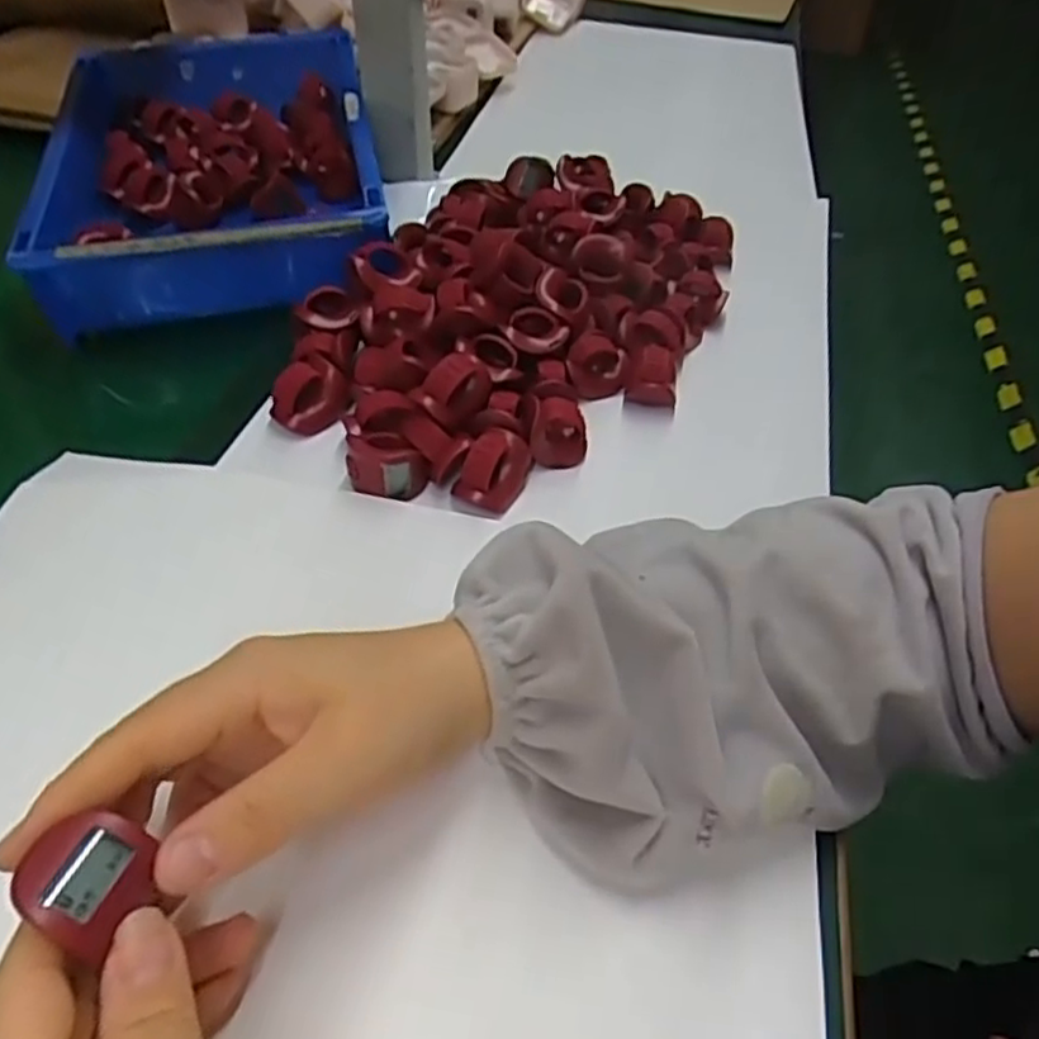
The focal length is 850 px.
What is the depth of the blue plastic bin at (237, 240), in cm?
60.2
